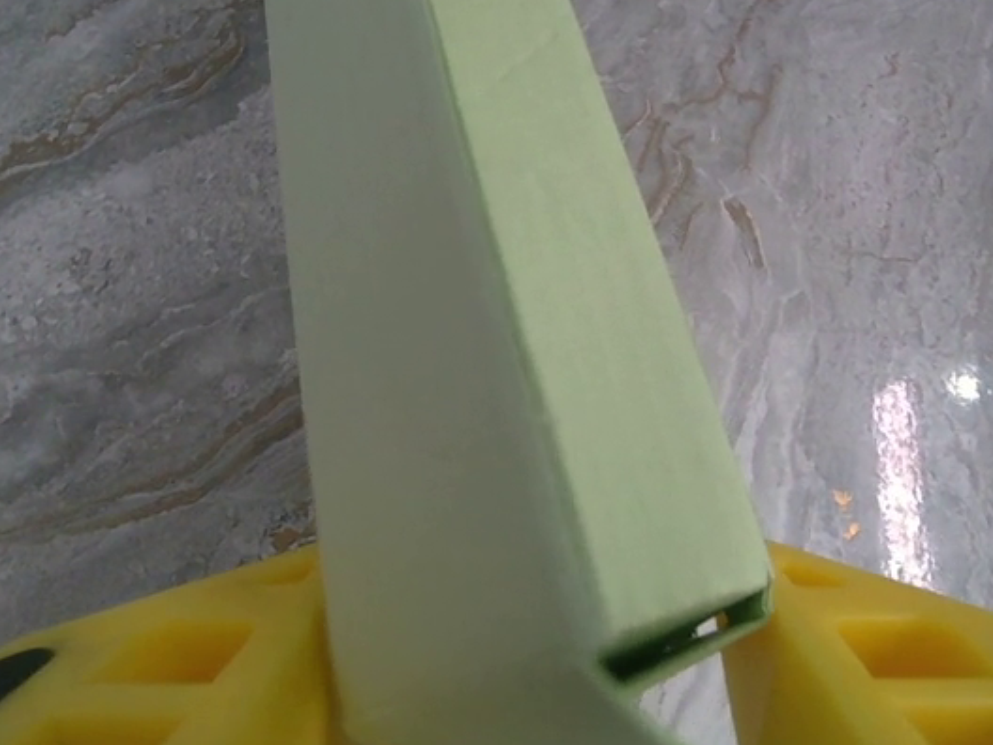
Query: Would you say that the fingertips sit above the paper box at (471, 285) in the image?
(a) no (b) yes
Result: (a)
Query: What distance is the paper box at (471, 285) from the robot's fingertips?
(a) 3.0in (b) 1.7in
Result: (b)
